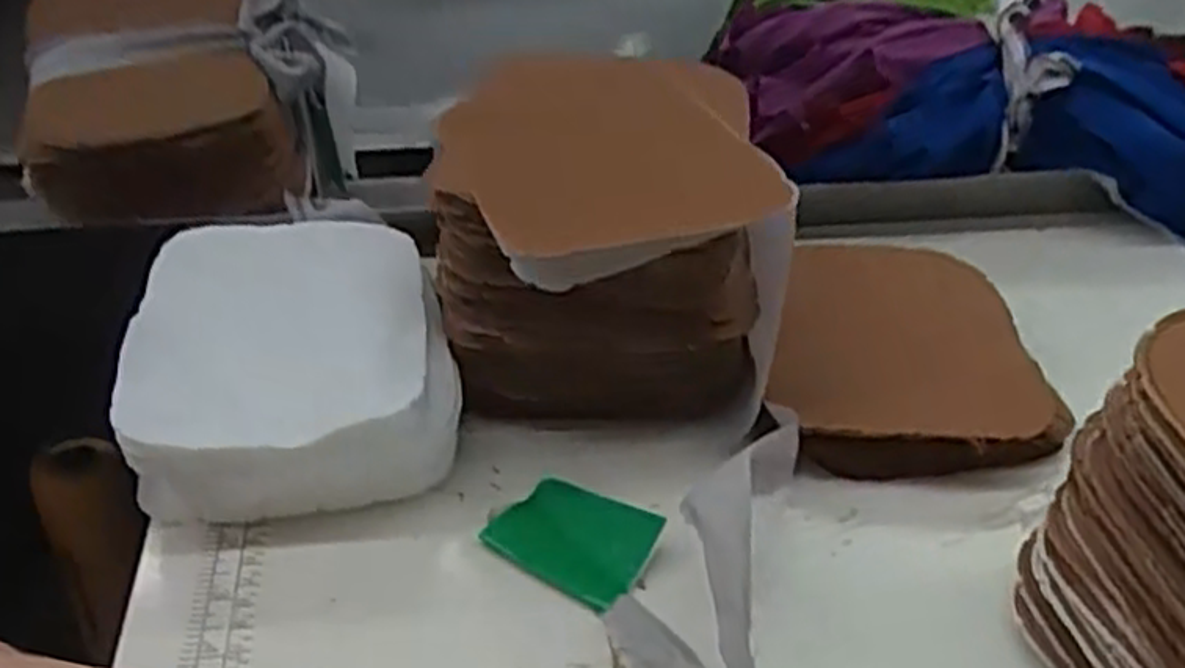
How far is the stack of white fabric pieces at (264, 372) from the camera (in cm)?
45.0
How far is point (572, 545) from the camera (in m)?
0.40
